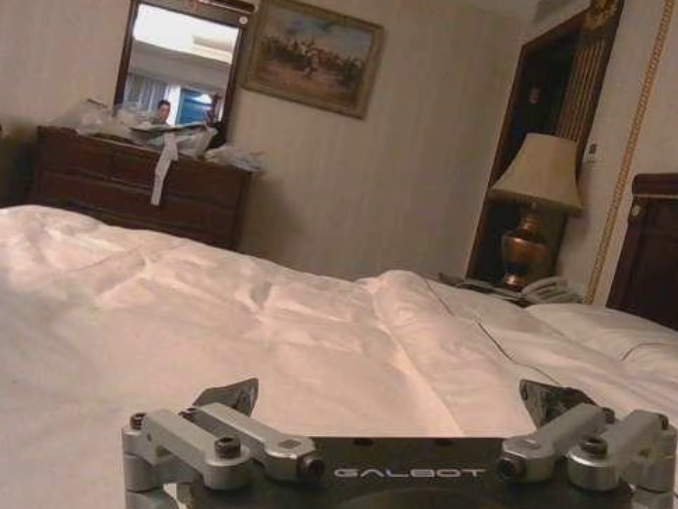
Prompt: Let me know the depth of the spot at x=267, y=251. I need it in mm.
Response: Roughly 3801 millimeters from the viewpoint.

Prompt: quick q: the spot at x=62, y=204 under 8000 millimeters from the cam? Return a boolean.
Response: true

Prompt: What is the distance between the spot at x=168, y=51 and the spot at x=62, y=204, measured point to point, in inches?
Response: Roughly 46.2 inches in a straight line.

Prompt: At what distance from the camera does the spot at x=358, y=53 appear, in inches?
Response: That's 144.7 inches.

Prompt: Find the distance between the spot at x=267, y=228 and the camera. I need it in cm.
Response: Estimated at 378.1 centimeters.

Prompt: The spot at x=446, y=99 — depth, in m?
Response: I'd estimate 3.783 meters.

